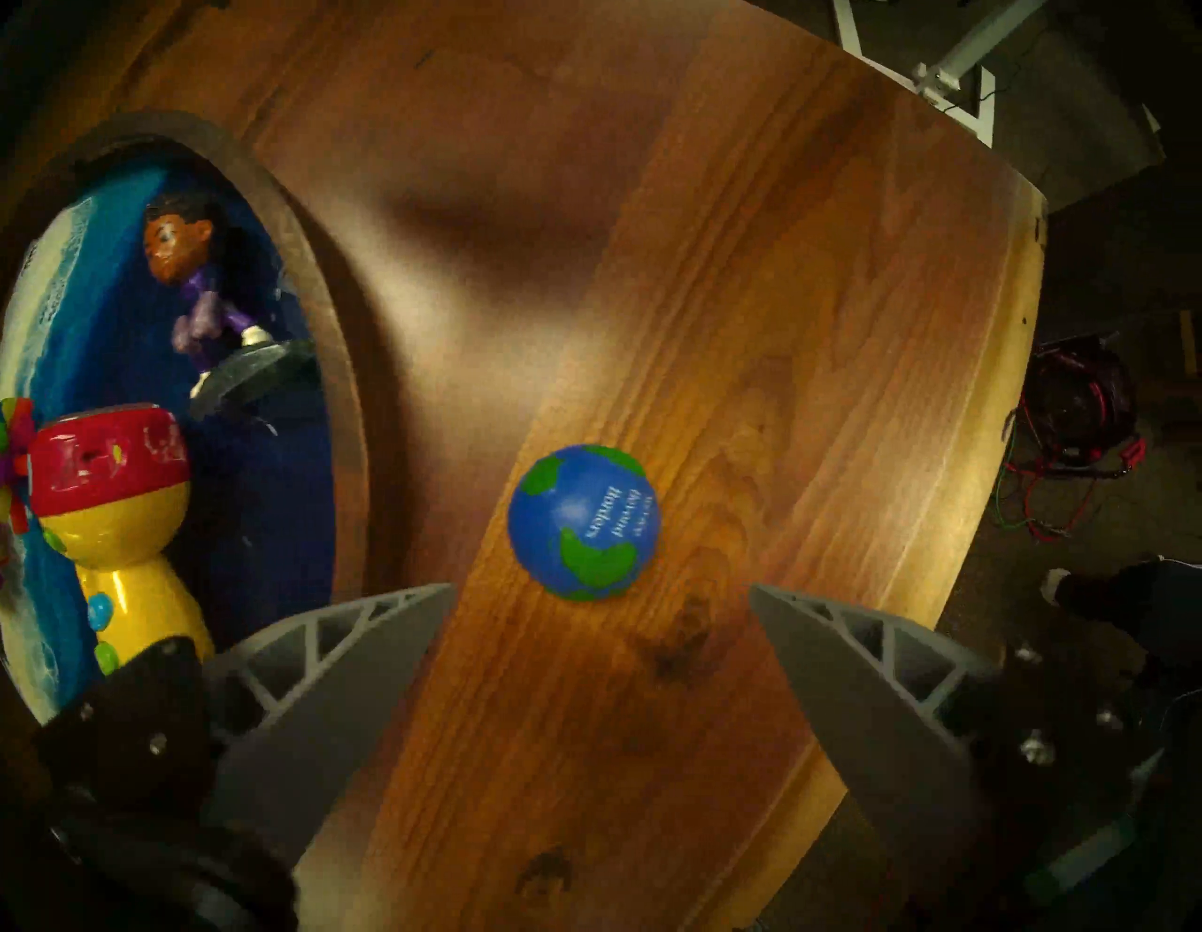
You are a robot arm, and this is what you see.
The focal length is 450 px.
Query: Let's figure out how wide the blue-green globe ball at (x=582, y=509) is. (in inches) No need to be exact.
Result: 2
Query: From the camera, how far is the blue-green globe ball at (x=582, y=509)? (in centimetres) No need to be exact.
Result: 17
